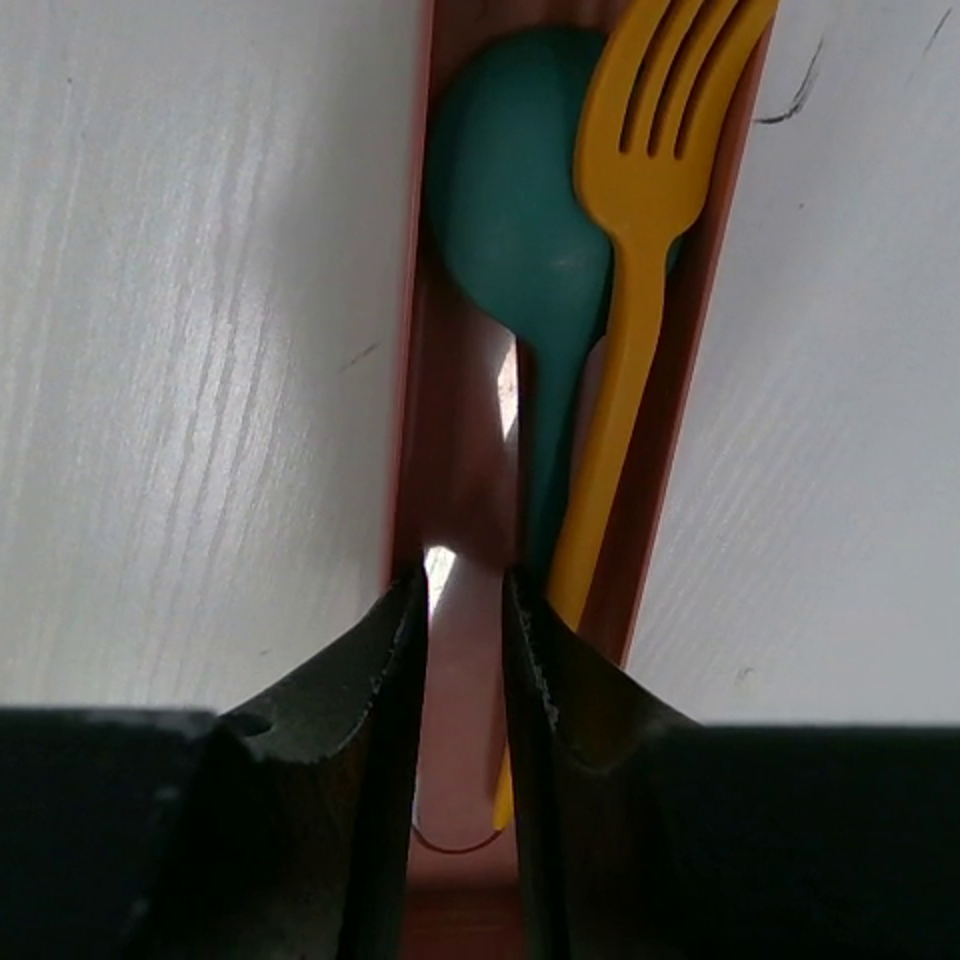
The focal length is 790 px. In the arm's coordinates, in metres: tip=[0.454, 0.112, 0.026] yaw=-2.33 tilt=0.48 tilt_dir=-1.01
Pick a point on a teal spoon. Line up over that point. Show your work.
Teal spoon: pixel (521, 249)
Going straight down, the gripper lands at: (460, 562)
Gap right in the picture ≈ 0.007 m
Gap up in the picture ≈ 0.061 m
Picture right, in the arm's axes = (cos(yaw), sin(yaw)) = (cos(-2.33), sin(-2.33)) = (-0.688, -0.725)
Picture up, in the arm's axes = (-sin(yaw), cos(yaw)) = (0.725, -0.688)
Move = gap right * picture right + gap up * picture up = 0.007 * (-0.688, -0.725) + 0.061 * (0.725, -0.688) = (0.039, -0.047) m
Goal = tip + move = (0.454, 0.112) + (0.039, -0.047) = (0.493, 0.065) m
Length of the move = sqrt(0.039^2 + (-0.047)^2) = 0.061 m
Lined up to begin with (within 0.02 m)? 0.061 >= 0.02, so no
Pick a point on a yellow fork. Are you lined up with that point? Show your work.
Yellow fork: pixel (677, 55)
Going straight down, the gripper lands at: (460, 562)
Gap right in the picture ≈ 0.028 m
Gap up in the picture ≈ 0.087 m
Picture right, in the arm's axes = (cos(yaw), sin(yaw)) = (cos(-2.33), sin(-2.33)) = (-0.688, -0.725)
Picture up, in the arm's axes = (-sin(yaw), cos(yaw)) = (0.725, -0.688)
Move = gap right * picture right + gap up * picture up = 0.028 * (-0.688, -0.725) + 0.087 * (0.725, -0.688) = (0.044, -0.080) m
Goal = tip + move = (0.454, 0.112) + (0.044, -0.080) = (0.498, 0.032) m
Length of the move = sqrt(0.044^2 + (-0.080)^2) = 0.091 m
Lined up (within 0.02 m)? 0.091 >= 0.02, so no
